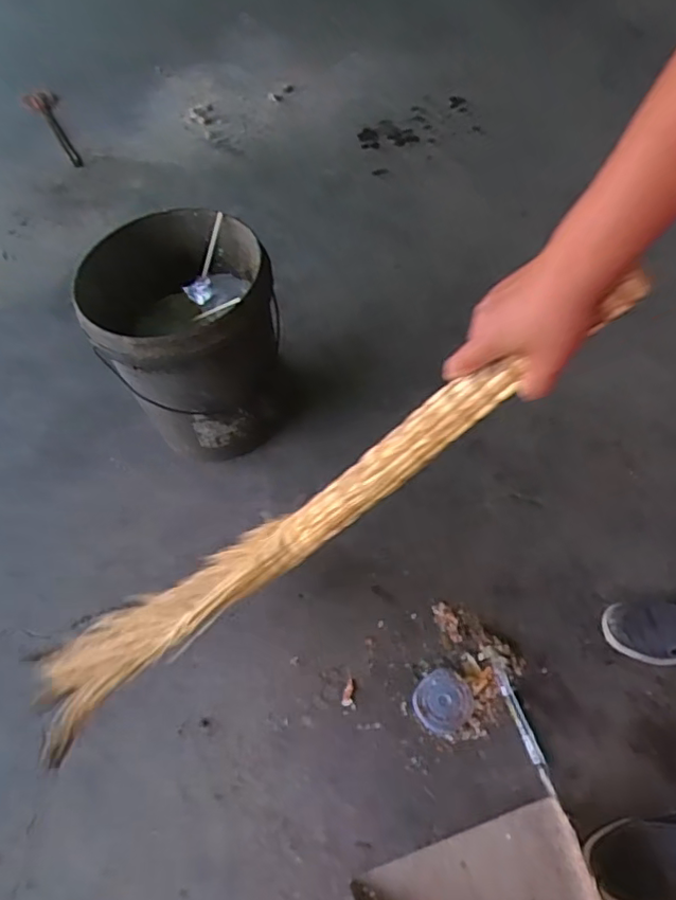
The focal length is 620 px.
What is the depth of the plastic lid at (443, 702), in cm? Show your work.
Edge pixels: (443, 667), (443, 738)
True size ≈ 10.7 cm
Apparent size = 738 − 667 = 71 px
Depth = focal length × true size ÷ apparent size = 620 × 10.7 ÷ 71 = 93.4 cm
